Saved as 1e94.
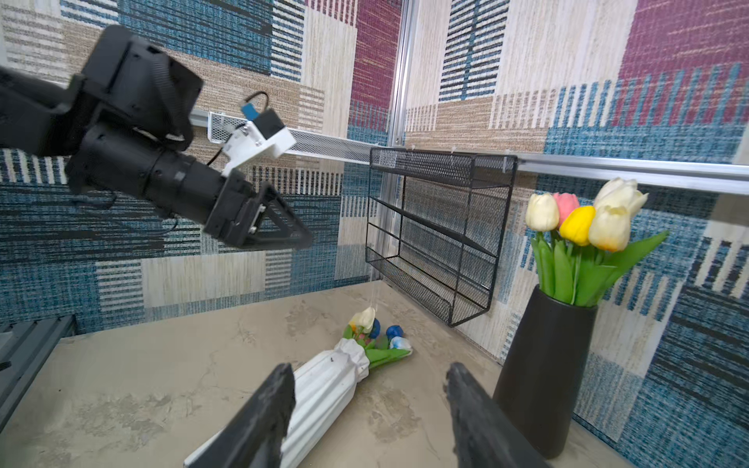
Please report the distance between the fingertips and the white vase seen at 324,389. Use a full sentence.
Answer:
From the end effector fingertips to the white vase seen at 324,389 it is 29.3 centimetres.
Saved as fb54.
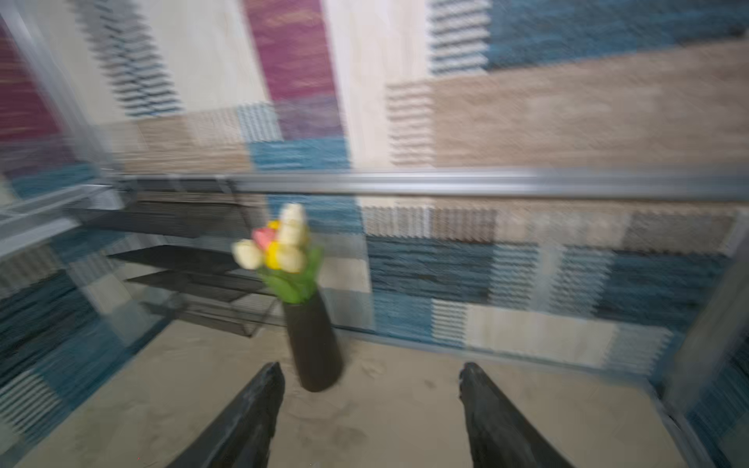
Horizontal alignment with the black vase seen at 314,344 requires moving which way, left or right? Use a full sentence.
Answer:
To reach the black vase seen at 314,344, the hand has to go left.
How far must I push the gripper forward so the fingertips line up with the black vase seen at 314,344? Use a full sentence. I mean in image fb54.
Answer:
For the fingertips to be even with the black vase seen at 314,344, the arm must advance 28.5 centimetres.
